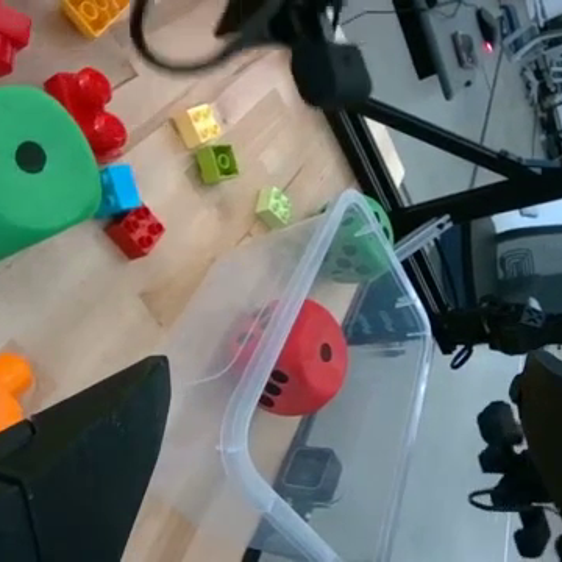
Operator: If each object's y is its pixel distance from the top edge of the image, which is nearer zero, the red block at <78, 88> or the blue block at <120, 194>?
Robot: the red block
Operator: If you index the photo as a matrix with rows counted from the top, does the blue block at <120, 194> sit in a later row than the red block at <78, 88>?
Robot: yes
